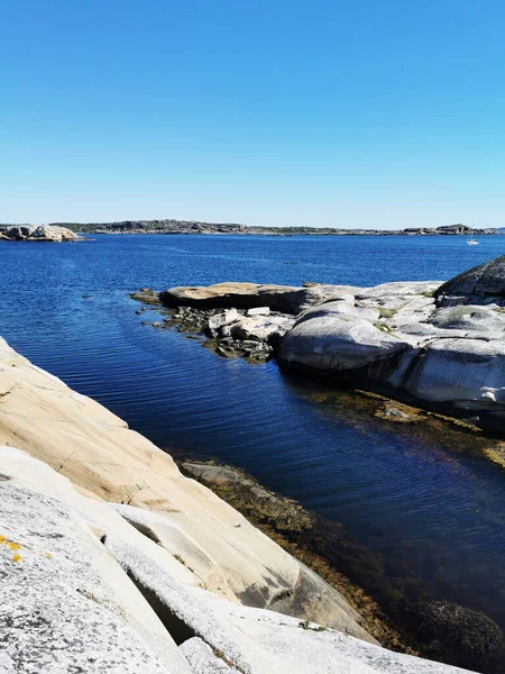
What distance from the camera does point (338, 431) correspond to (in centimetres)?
2039

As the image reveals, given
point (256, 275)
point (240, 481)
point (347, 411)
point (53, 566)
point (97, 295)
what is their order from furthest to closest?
point (256, 275) → point (97, 295) → point (347, 411) → point (240, 481) → point (53, 566)

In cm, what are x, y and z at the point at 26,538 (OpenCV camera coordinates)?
(-200, 178, 455)

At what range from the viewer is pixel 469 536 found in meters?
13.6

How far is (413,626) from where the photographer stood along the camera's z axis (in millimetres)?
10617

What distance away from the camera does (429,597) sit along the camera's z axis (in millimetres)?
11438

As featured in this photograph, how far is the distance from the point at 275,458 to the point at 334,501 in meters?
3.10

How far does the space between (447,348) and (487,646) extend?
47.6 feet

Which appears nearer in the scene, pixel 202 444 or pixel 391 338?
pixel 202 444

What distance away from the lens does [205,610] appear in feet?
19.1

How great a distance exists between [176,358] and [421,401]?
14078 millimetres

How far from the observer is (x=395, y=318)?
29641mm

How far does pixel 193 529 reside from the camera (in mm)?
10195

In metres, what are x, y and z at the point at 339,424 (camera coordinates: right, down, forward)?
(3.58, 3.58, 21.22)

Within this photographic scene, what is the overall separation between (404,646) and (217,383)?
16734 millimetres

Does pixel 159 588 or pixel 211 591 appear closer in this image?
pixel 159 588

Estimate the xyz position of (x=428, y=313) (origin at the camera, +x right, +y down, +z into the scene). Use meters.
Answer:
(10.20, -1.34, 29.89)

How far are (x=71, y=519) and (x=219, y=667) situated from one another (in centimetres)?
223

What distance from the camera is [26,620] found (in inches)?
130

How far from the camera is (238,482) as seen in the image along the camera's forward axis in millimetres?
15586

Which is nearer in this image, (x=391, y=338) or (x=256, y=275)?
(x=391, y=338)

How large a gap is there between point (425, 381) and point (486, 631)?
531 inches

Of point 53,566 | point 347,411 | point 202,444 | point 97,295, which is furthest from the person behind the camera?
point 97,295
